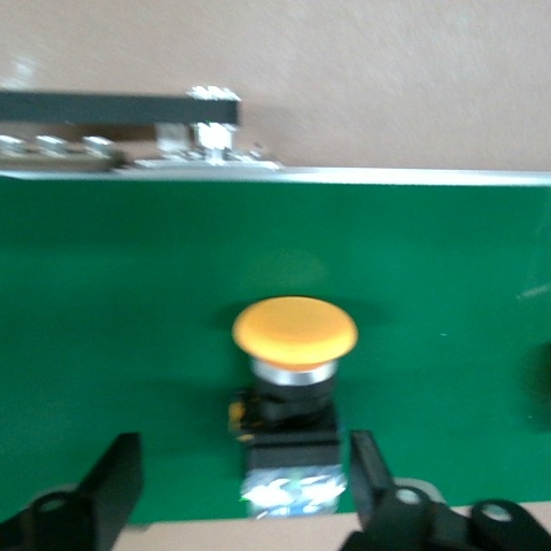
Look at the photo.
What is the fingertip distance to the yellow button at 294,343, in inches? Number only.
1.9

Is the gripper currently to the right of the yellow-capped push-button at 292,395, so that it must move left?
No.

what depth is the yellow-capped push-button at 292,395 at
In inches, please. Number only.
6.2

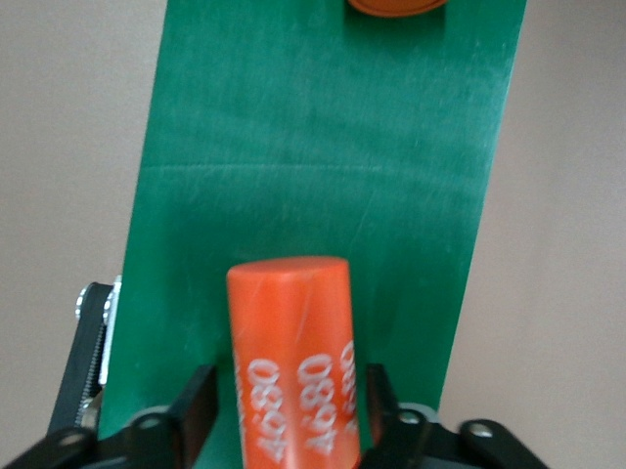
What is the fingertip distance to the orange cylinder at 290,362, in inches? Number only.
2.0

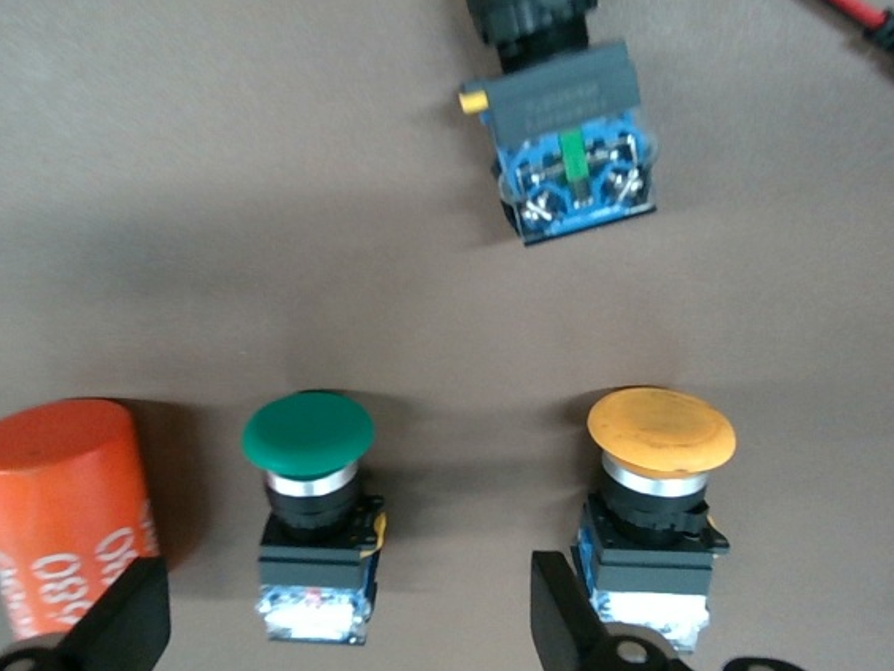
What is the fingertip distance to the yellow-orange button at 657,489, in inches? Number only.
3.4

